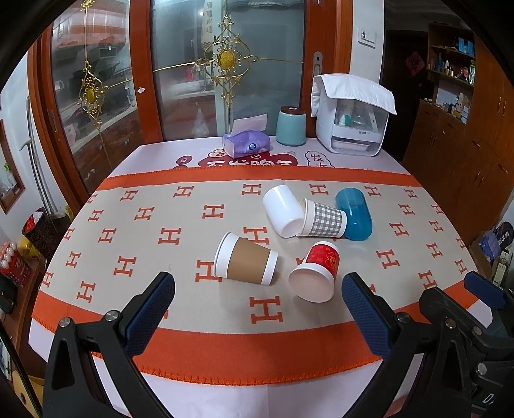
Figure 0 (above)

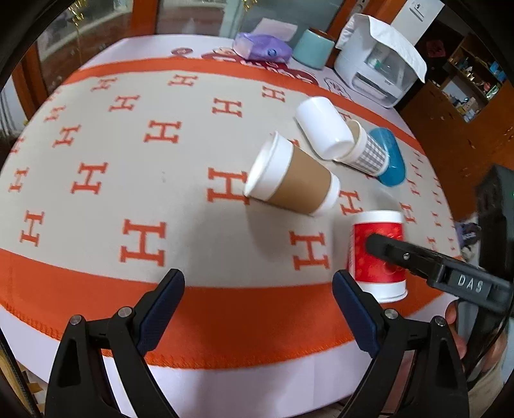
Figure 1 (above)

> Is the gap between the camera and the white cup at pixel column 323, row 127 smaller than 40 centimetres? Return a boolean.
true
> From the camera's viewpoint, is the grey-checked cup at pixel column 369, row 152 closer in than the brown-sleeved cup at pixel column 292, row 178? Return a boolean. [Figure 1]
false
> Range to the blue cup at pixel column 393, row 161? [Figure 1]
approx. 27.0 centimetres
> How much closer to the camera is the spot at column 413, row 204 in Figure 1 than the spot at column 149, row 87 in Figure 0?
24.9 centimetres
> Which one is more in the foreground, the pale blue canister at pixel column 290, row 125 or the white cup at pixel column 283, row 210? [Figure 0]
the white cup
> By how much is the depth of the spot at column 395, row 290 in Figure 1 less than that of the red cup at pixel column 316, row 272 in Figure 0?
11.2 centimetres
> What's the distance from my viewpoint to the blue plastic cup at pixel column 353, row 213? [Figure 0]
approx. 34.8 centimetres
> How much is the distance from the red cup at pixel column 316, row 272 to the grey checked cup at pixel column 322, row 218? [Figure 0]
approx. 11.9 centimetres
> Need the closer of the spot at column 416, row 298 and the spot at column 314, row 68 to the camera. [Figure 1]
the spot at column 416, row 298
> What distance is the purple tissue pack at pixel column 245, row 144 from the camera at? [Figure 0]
approx. 58.9 centimetres
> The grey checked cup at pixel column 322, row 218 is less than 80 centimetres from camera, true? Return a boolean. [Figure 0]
true
